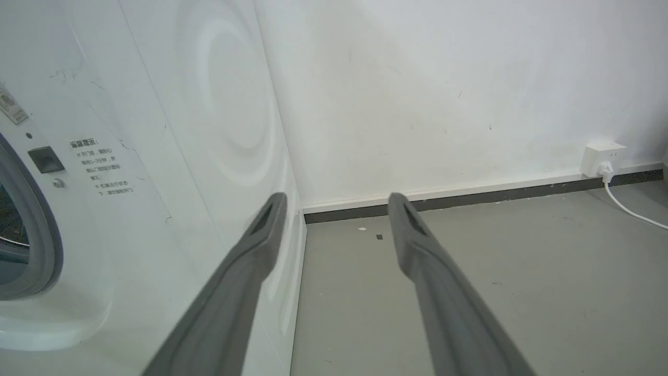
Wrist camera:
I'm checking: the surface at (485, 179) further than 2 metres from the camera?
No.
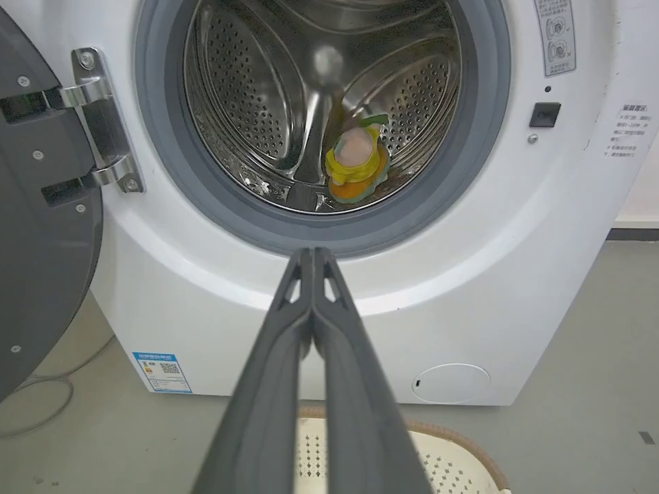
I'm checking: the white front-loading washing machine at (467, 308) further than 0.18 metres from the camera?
Yes.
